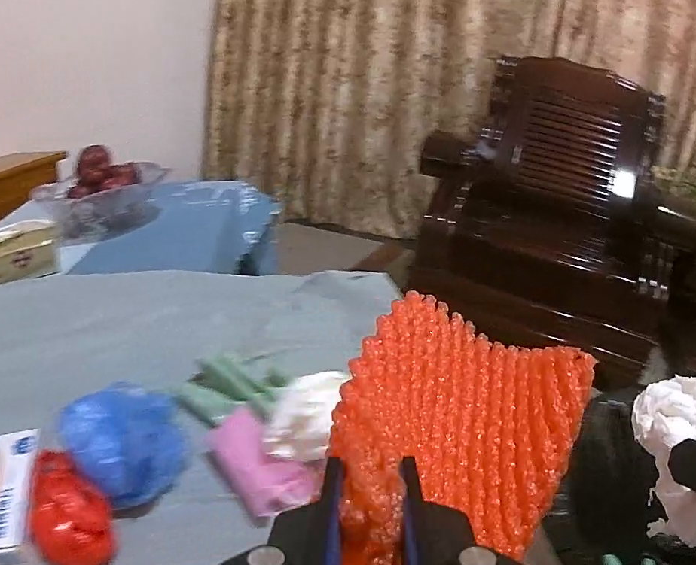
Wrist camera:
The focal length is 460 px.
the spot at pixel (479, 107) distance to camera: 1.9 m
further back: the spot at pixel (163, 487) or the spot at pixel (194, 296): the spot at pixel (194, 296)
camera proximity the spot at pixel (372, 14) vs the spot at pixel (540, 54): the spot at pixel (540, 54)
measured depth of the spot at pixel (210, 68): 2.4 m
the spot at pixel (306, 270) depth (from camera): 1.9 m
